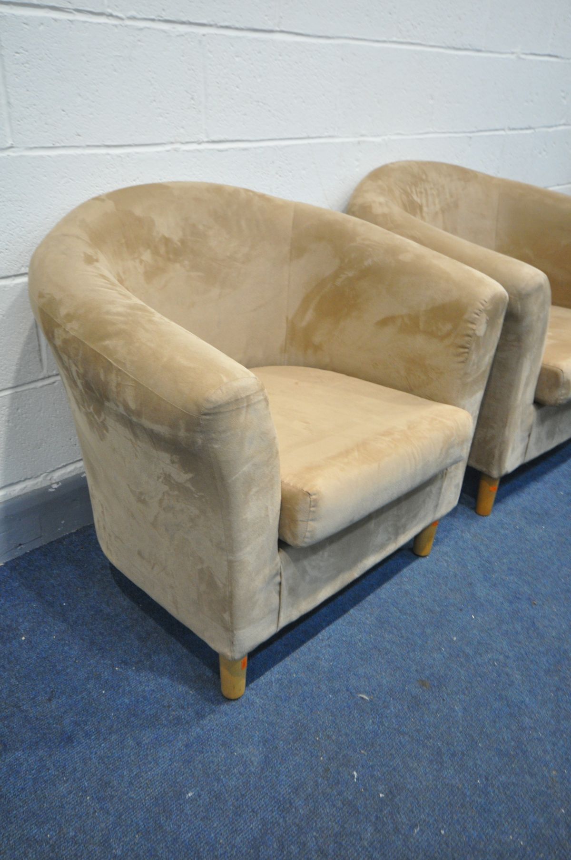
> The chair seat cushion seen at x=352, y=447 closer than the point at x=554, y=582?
Yes.
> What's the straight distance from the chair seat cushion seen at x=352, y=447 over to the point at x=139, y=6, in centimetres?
Roughly 117.8 centimetres.
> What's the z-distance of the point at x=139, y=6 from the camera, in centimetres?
211.6 centimetres, roughly.
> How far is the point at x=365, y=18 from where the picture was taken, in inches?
103.8 inches, roughly.
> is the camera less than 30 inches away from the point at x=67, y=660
No.
